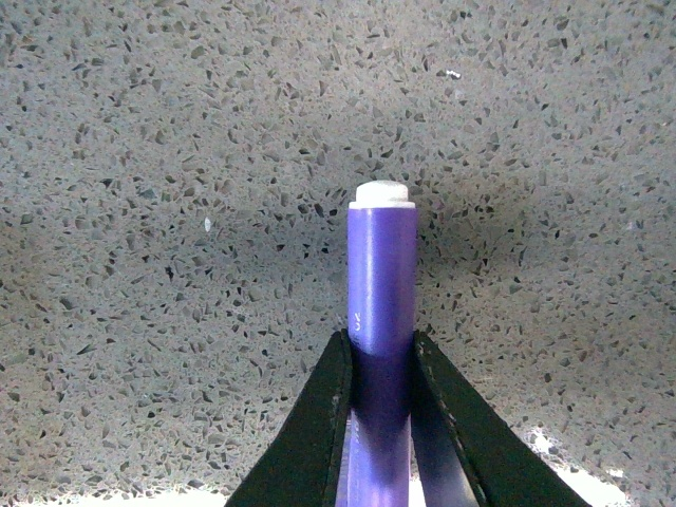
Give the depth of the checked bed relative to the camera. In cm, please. No checked bed in view, so I can't say.
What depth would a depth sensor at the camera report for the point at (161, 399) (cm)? The scene depth at the point at (161, 399) is 10.7 cm.
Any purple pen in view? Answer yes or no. yes
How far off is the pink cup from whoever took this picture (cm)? I can't see the pink cup here.
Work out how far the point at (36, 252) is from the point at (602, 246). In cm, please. The estimated distance from the point at (602, 246) to the point at (36, 252) is 14.4 cm.
